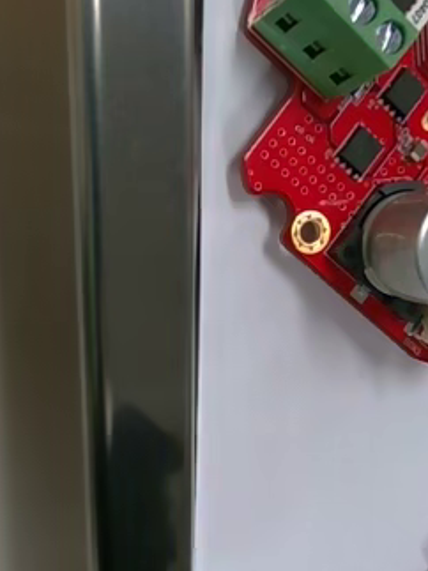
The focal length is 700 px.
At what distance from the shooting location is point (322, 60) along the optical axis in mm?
107

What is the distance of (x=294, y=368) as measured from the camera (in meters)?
0.13

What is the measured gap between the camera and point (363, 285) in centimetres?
12.4

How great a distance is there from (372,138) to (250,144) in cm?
2.1

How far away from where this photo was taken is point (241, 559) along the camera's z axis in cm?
13.7

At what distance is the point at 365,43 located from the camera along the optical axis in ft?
0.34

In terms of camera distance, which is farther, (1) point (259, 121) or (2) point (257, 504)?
(2) point (257, 504)

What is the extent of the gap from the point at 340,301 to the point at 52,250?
2.13 inches

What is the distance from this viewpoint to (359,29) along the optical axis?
102mm

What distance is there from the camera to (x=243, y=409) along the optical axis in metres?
0.13

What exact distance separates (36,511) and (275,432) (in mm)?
49

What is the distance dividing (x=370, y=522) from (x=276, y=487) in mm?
24

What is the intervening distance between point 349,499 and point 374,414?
0.02m

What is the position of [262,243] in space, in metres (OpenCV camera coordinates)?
(0.008, -0.007, 0.120)

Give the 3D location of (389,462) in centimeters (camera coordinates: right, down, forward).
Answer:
(3.6, 3.7, 14.6)

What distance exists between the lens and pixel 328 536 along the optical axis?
14.5cm

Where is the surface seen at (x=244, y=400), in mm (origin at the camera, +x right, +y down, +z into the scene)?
(6, 22, 131)

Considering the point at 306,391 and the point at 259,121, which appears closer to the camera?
the point at 259,121

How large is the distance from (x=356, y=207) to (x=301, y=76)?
0.02 metres

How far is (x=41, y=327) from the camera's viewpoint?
102 millimetres
